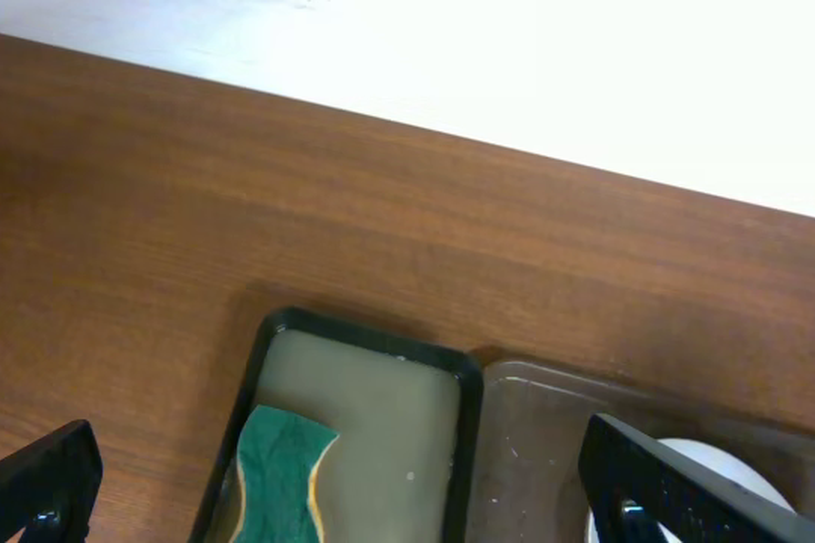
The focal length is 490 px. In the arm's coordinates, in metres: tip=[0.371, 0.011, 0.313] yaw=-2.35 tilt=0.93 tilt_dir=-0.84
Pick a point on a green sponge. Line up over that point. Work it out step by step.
Green sponge: pixel (284, 442)
Going straight down, the gripper lands at: (303, 502)
Gap right in the image ≈ -0.016 m
Gap up in the image ≈ 0.040 m
Image right, in the arm's axes = (cos(yaw), sin(yaw)) = (cos(-2.35), sin(-2.35)) = (-0.703, -0.711)
Image up, in the arm's axes = (-sin(yaw), cos(yaw)) = (0.711, -0.703)
Move = gap right × image right + gap up × image up = -0.016 × (-0.703, -0.711) + 0.040 × (0.711, -0.703) = (0.040, -0.017) m
New position = tip + move = (0.371, 0.011) + (0.040, -0.017) = (0.411, -0.006) m
Distance to move = √(0.040² + (-0.017)²) = 0.043 m
Lined up before moving (within 0.02 m)? 0.043 ≥ 0.02, so no
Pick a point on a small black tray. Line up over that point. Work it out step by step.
Small black tray: pixel (290, 319)
Going straight down, the gripper lands at: (303, 502)
Gap right in the image ≈ -0.017 m
Gap up in the image ≈ 0.147 m
Image right, in the arm's axes = (cos(yaw), sin(yaw)) = (cos(-2.35), sin(-2.35)) = (-0.703, -0.711)
Image up, in the arm's axes = (-sin(yaw), cos(yaw)) = (0.711, -0.703)
Move = gap right × image right + gap up × image up = -0.017 × (-0.703, -0.711) + 0.147 × (0.711, -0.703) = (0.116, -0.091) m
New position = tip + move = (0.371, 0.011) + (0.116, -0.091) = (0.487, -0.080) m
Distance to move = √(0.116² + (-0.091)²) = 0.147 m
Lined up before moving (within 0.02 m)? 0.147 ≥ 0.02, so no
